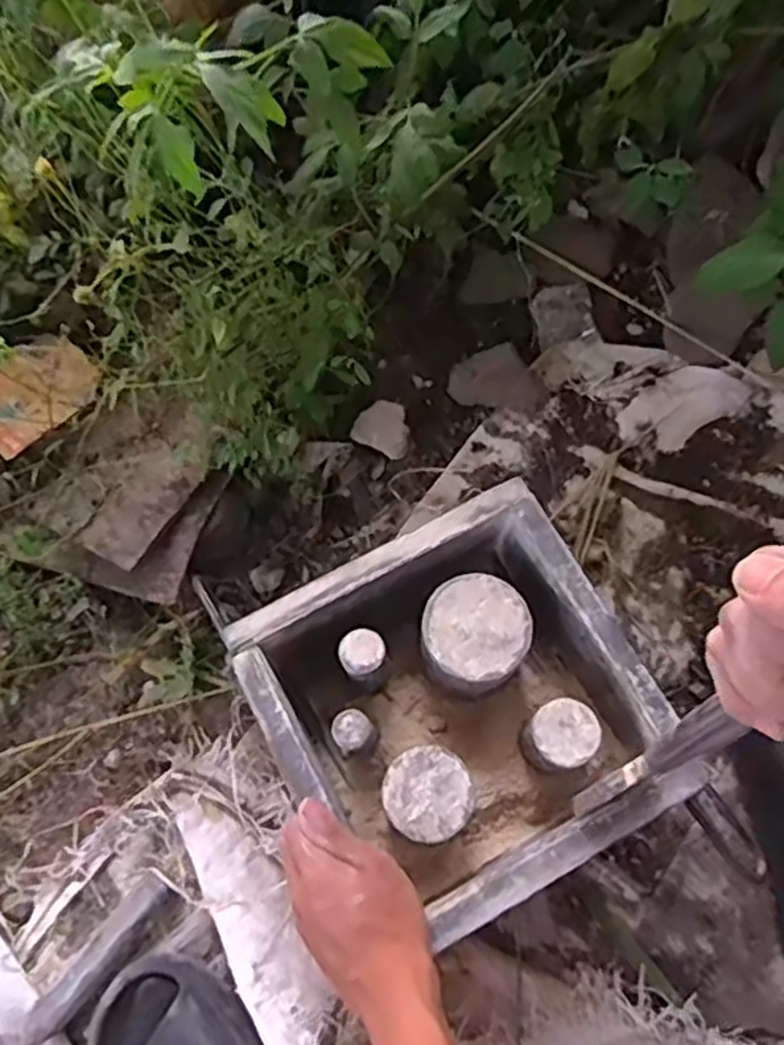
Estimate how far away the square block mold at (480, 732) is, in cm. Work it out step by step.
Endpoints: (362, 555), (561, 879)
Physical span ≈ 27.2 cm
Apparent span = √((561 − 362)² + (879 − 555)²) = 380 px
Focal length ≈ 780 px
Depth = focal length × physical span ÷ apparent span = 780 × 27.2 ÷ 380 = 55.8 cm
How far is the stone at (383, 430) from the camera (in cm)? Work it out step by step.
Endpoints: (353, 422), (407, 449)
Physical span ≈ 5.5 cm
Apparent span = √((407 − 353)² + (449 − 422)²) = 60 px
Depth = focal length × physical span ÷ apparent span = 780 × 5.5 ÷ 60 = 71.5 cm
